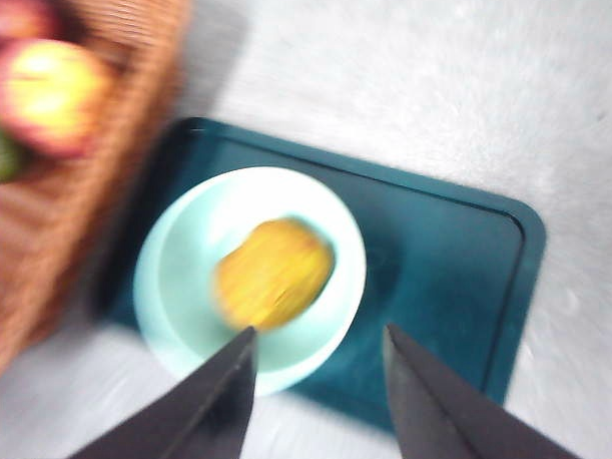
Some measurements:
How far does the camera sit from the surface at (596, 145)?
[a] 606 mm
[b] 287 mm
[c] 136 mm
[b]

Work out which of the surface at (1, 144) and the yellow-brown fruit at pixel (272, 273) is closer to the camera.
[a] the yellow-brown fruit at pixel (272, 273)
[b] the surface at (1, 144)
[a]

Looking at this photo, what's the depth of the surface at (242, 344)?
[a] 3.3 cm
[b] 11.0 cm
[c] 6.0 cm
[b]

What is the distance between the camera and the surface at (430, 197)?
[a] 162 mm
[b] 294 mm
[b]

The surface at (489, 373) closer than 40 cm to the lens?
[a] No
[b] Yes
[b]

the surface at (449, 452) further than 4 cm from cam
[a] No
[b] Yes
[b]

